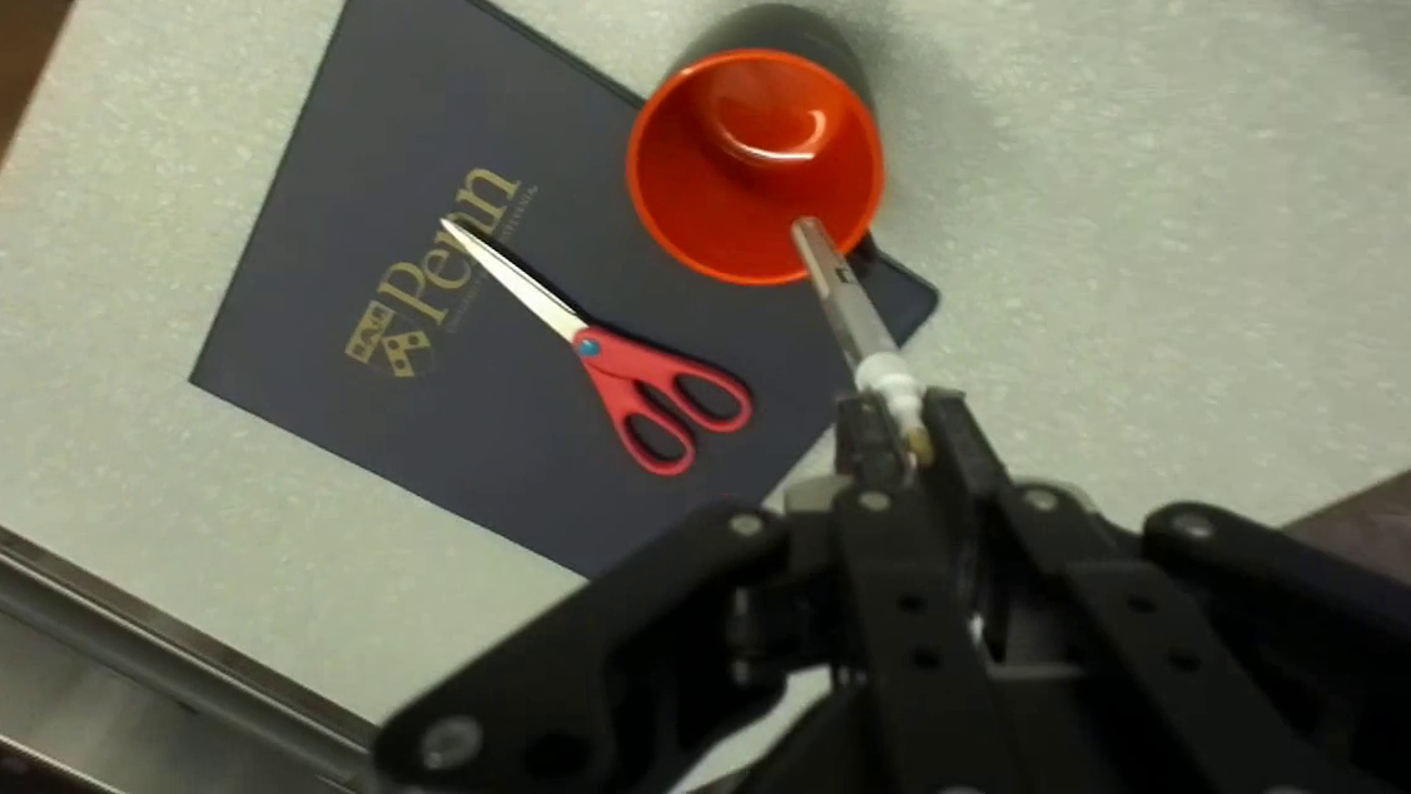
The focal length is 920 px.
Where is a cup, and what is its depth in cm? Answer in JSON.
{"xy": [756, 144], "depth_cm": 38.4}
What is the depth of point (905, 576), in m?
0.10
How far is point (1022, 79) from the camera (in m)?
0.37
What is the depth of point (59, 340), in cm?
52.8
